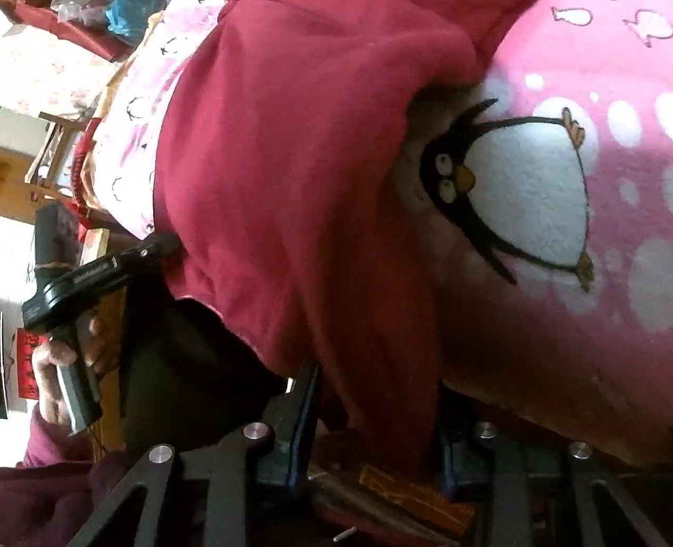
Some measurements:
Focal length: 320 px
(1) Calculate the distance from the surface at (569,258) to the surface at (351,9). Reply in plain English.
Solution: 10.7 cm
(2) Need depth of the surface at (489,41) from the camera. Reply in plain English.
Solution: 7.3 cm.
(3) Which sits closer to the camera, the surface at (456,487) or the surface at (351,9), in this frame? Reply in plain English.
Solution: Going with the surface at (456,487).
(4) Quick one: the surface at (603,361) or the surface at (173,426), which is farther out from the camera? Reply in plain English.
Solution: The surface at (173,426) is more distant.
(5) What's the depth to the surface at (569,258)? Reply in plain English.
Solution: 6.8 cm from the camera.
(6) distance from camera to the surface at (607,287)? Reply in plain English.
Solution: 6.2 cm, roughly.
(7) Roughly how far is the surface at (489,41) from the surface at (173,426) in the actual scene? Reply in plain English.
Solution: Approximately 33.5 cm.
